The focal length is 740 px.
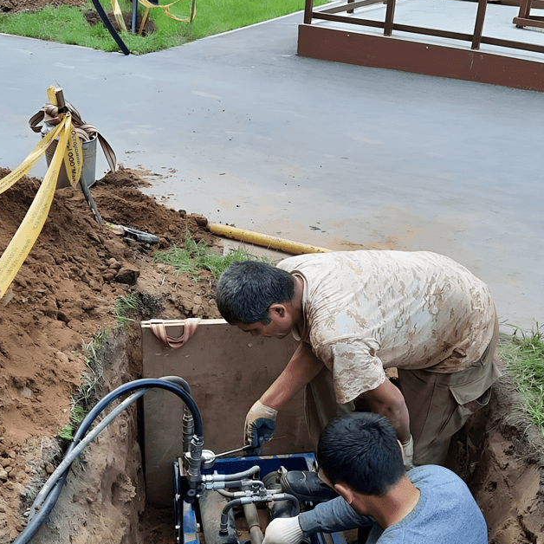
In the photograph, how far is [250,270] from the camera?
2.71 meters

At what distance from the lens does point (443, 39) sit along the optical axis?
870 cm

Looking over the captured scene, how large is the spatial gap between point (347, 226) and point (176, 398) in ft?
5.71

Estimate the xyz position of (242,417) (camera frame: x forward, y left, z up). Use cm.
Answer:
(395, 16, -78)

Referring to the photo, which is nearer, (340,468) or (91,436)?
(340,468)

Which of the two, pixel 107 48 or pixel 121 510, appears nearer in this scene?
pixel 121 510

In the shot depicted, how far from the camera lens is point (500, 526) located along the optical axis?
2959 mm

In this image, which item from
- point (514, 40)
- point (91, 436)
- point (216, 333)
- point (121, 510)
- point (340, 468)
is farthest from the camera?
point (514, 40)

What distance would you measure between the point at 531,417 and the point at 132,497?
1757mm

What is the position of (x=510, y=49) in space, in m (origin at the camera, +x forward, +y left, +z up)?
(8.44, -2.68, 2.50)

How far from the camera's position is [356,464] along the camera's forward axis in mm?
2113

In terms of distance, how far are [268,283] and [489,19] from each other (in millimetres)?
8603

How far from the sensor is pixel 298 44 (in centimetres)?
920

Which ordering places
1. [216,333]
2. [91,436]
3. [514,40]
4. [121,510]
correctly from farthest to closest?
1. [514,40]
2. [216,333]
3. [121,510]
4. [91,436]

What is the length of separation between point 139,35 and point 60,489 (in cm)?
811

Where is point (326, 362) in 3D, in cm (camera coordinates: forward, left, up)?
(269, -20, -33)

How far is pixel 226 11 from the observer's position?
37.9ft

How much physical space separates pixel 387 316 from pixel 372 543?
845 millimetres

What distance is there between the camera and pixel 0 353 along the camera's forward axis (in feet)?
9.62

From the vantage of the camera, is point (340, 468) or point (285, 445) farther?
point (285, 445)

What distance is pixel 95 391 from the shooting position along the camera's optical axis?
3152 millimetres

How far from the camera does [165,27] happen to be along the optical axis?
10100mm

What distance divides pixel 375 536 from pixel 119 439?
1288mm
